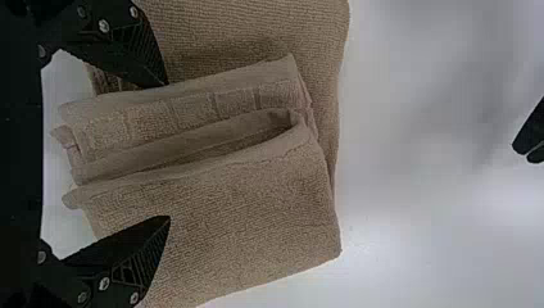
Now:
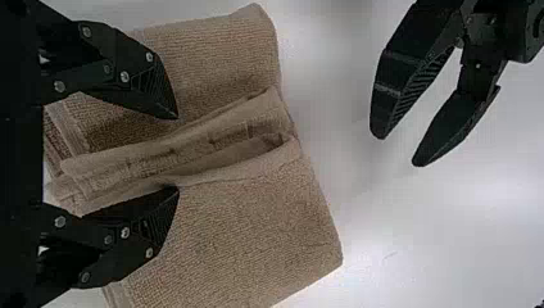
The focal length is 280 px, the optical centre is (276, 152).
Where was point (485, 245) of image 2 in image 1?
[522, 266]
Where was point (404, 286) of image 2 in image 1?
[435, 290]
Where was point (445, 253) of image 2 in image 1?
[481, 266]
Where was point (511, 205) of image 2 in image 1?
out of view
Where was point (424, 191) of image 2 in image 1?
[475, 206]
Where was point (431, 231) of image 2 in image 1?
[473, 244]
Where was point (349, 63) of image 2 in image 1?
[433, 70]
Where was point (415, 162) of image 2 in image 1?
moved
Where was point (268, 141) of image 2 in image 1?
moved
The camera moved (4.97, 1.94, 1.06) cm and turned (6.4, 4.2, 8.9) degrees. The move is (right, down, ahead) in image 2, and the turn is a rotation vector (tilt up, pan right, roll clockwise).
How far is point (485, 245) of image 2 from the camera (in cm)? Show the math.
Same point in image 1: (522, 266)
Lens distortion: small
Corrected for the turn = (522, 266) rotated by (-6.4, -4.2, -8.9) degrees = (514, 258)
Parallax in x = 514 - 485 = 29 px
Pixels from centre = 514 - 276 = 238 px
Depth = (focal length · move right - pixels from centre · move ahead) / parallax = (280 · 4.97 - 238 · 1.06) / 29 = (1391.6 - 252.28) / 29 = 1139.32 / 29 = 39.3 cm
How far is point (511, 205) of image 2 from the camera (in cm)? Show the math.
Same point in image 1: out of view, so can't triangulate
Depth by eye ≈ 42.1 cm
